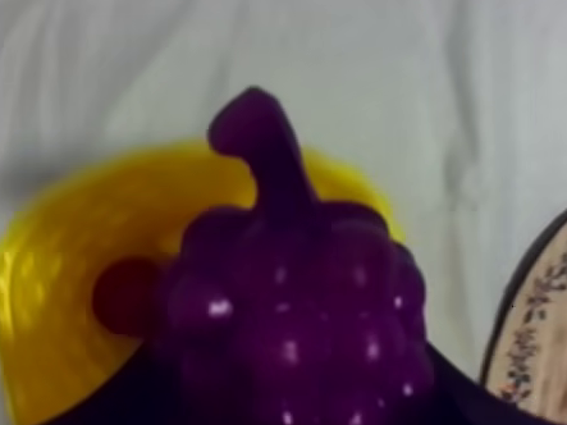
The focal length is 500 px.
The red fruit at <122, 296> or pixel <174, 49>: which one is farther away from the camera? pixel <174, 49>
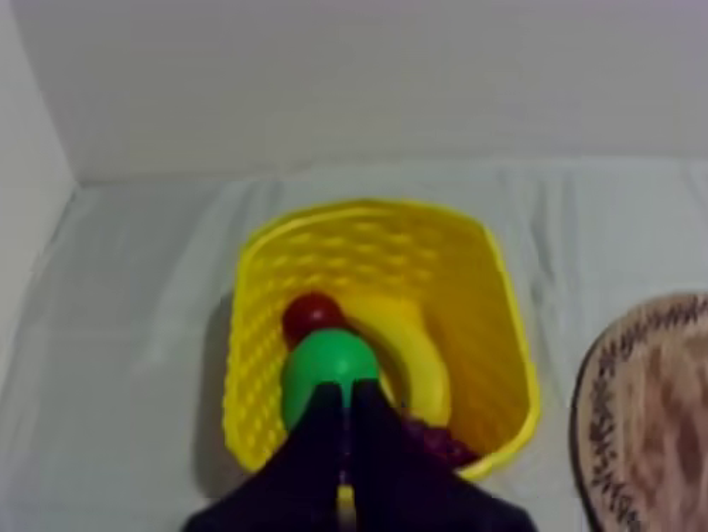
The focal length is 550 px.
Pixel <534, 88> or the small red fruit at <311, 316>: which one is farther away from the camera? pixel <534, 88>
